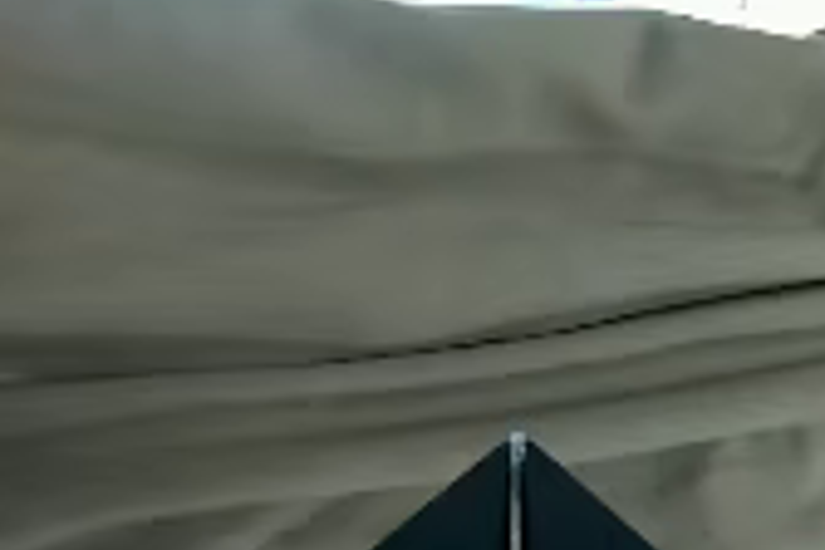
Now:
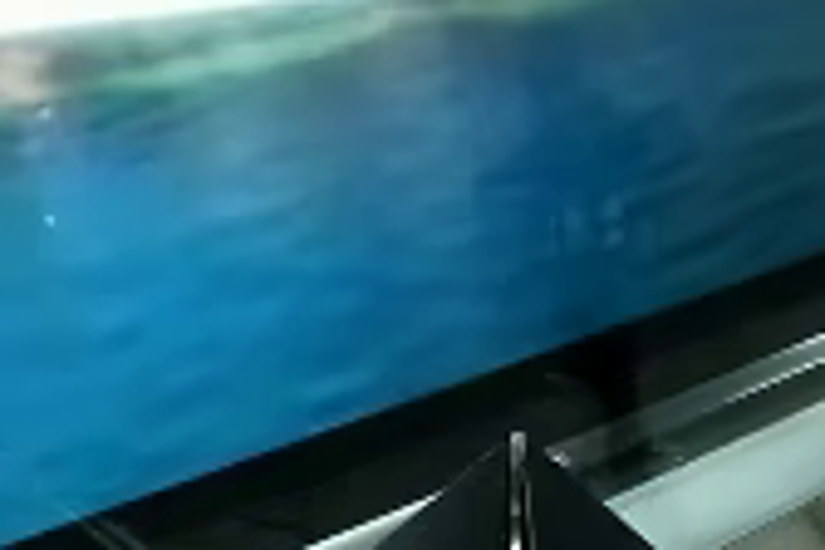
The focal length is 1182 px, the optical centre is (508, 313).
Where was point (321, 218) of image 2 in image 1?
out of view
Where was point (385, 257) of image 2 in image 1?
out of view
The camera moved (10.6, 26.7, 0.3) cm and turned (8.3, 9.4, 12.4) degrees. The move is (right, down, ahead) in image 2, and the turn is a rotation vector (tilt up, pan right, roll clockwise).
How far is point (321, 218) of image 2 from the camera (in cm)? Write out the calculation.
Same point in image 1: out of view, so can't triangulate
Depth by eye ≈ 37.7 cm
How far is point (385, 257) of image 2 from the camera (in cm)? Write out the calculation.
Same point in image 1: out of view, so can't triangulate
Depth by eye ≈ 38.9 cm
